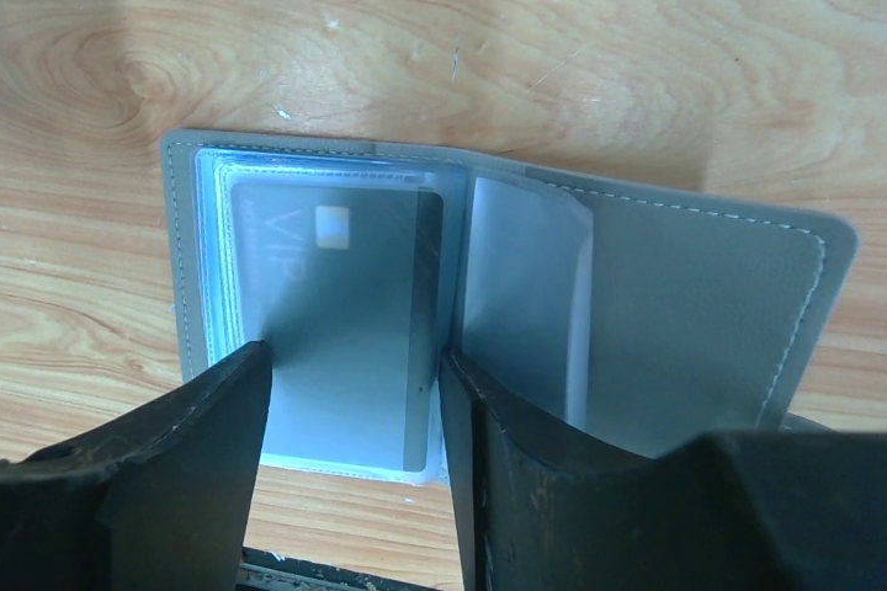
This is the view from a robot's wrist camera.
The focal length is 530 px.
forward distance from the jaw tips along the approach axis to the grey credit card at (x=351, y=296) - 6 millimeters
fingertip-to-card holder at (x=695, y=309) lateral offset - right by 70 millimeters
